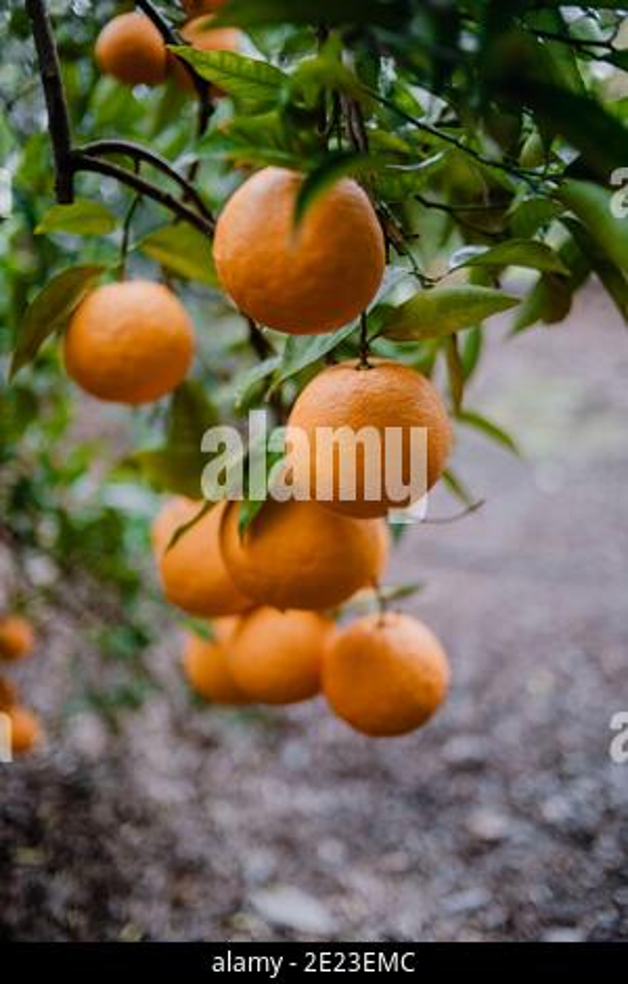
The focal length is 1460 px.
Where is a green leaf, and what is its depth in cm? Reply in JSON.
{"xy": [444, 312], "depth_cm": 72.1}
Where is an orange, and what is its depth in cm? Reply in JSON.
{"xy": [298, 256], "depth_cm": 63.8}
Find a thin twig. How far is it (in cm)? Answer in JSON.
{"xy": [455, 141], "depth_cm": 68.9}
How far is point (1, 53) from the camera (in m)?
1.046
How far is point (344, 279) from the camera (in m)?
0.643
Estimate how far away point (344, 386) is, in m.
0.709
